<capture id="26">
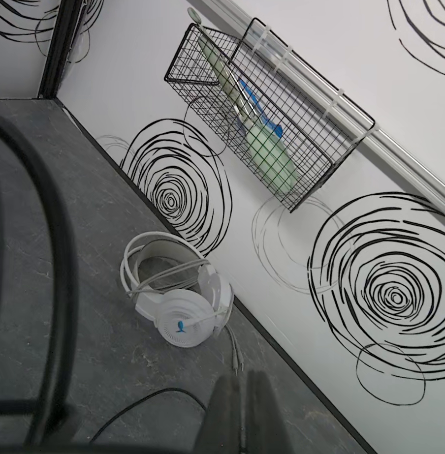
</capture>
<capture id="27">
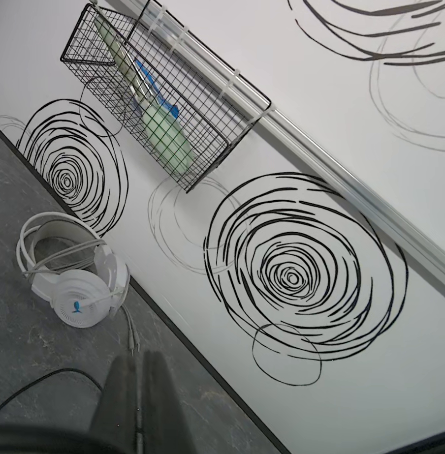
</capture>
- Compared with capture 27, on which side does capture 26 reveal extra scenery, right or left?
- Left.
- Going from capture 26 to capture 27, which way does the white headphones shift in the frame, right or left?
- Left.
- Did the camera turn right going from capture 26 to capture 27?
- Yes.
